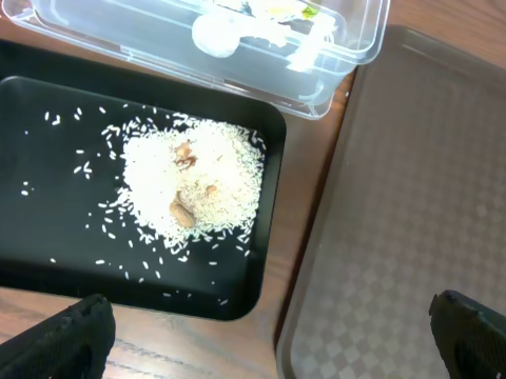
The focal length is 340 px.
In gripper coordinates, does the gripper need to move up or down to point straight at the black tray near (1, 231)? down
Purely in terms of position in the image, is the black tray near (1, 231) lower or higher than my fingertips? higher
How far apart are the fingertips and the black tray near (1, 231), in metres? 0.283
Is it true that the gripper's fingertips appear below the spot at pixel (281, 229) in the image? yes
